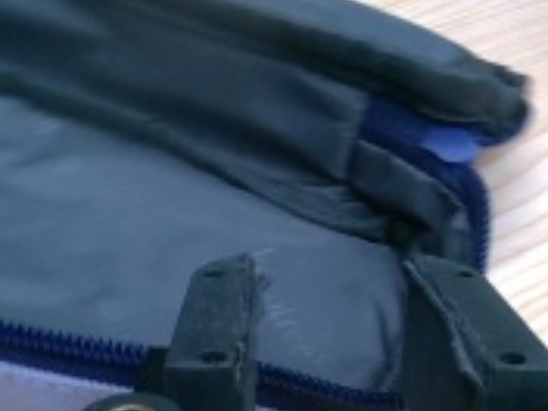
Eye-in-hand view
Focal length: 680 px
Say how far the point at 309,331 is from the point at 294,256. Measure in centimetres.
2.7
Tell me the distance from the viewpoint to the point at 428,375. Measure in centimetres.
9.1
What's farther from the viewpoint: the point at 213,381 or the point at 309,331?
point at 309,331
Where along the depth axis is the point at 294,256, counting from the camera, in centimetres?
19.3
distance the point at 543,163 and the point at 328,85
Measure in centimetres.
8.3
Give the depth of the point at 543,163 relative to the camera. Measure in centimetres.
23.4
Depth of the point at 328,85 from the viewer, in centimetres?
20.7
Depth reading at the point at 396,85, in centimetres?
20.5
